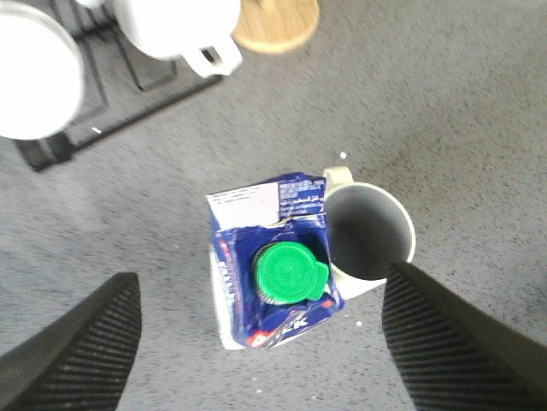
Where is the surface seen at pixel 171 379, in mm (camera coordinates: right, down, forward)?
(-91, 171, 375)

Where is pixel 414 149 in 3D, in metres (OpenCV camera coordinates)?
(0.160, -0.042, 0.479)

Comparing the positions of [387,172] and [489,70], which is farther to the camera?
[489,70]

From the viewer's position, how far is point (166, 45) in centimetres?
38.1

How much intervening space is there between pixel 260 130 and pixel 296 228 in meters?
0.259

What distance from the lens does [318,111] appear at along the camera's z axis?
492mm

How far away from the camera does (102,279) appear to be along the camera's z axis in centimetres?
40.2

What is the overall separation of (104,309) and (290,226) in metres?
0.152

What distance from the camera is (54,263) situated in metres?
0.404

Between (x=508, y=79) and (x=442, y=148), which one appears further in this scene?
(x=508, y=79)

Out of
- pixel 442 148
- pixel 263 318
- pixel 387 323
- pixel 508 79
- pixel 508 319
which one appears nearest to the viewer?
pixel 387 323

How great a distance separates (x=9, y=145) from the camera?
1.461ft

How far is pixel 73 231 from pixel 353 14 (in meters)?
0.423

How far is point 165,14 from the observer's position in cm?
34.1

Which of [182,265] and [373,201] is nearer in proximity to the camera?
[373,201]

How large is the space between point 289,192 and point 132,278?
140mm

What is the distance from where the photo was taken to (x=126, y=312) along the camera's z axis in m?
0.101

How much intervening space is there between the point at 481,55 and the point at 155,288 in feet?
1.574

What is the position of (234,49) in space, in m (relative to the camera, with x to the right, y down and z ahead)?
(-0.034, -0.119, 0.366)

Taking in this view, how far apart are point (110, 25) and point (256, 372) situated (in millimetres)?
419

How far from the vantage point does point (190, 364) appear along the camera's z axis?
1.249ft

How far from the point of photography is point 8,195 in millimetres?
424

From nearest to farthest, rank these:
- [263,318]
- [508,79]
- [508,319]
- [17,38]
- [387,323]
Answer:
[387,323]
[263,318]
[17,38]
[508,319]
[508,79]
